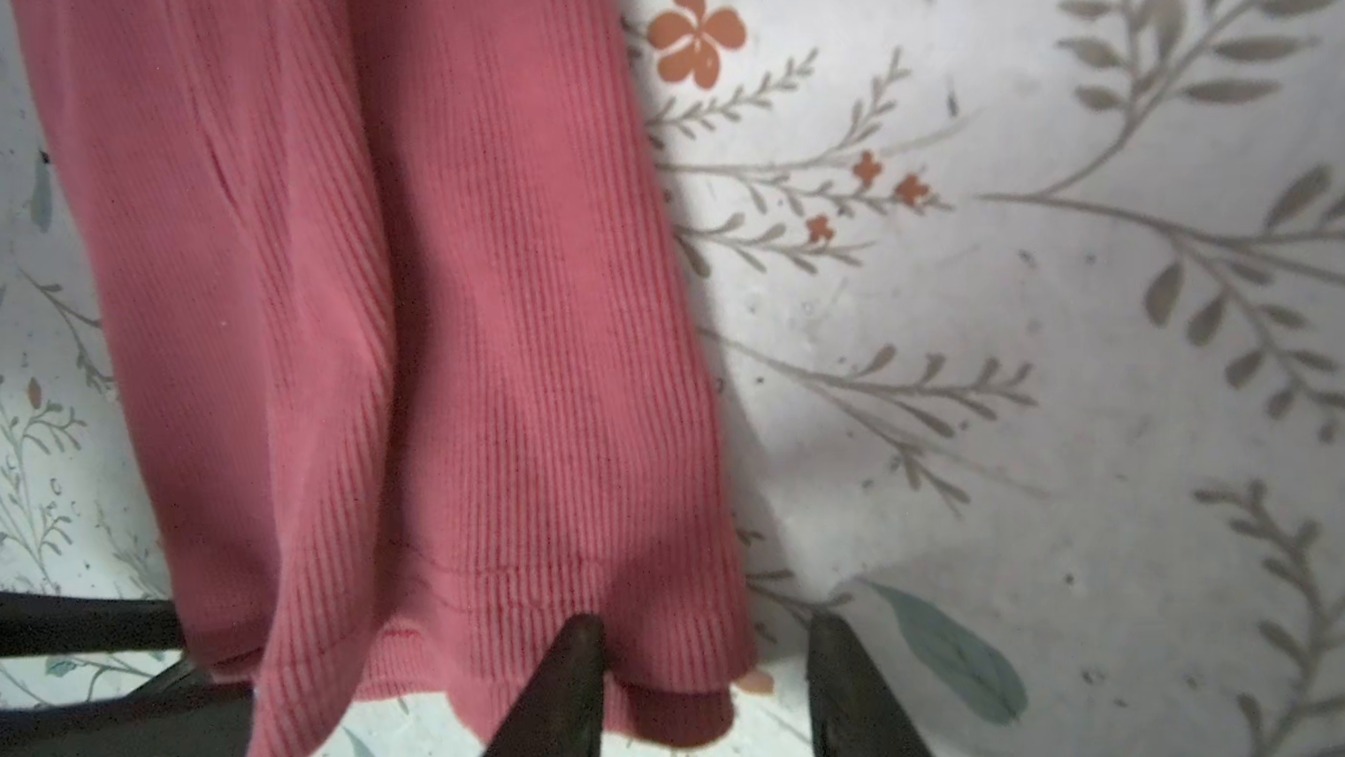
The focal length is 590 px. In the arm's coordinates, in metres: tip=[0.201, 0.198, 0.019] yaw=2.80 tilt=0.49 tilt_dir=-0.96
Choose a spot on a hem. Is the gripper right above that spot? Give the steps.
Hem: at (682, 650)
Going straight down, the gripper lands at: (709, 654)
Gap right in the image ≈ -0.004 m
Gap up in the image ≈ 0.001 m
Image right, in the arm's axes = (cos(yaw), sin(yaw)) = (cos(2.80), sin(2.80)) = (-0.942, 0.335)
Image up, in the arm's axes = (-sin(yaw), cos(yaw)) = (-0.335, -0.942)
Move = gap right × image right + gap up × image up = -0.004 × (-0.942, 0.335) + 0.001 × (-0.335, -0.942) = (0.003, -0.002) m
Target = tip + move = (0.201, 0.198) + (0.003, -0.002) = (0.204, 0.196) m
Distance to move = √(0.003² + (-0.002)²) = 0.004 m
Lined up (within 0.02 m)? 0.004 < 0.02, so yes
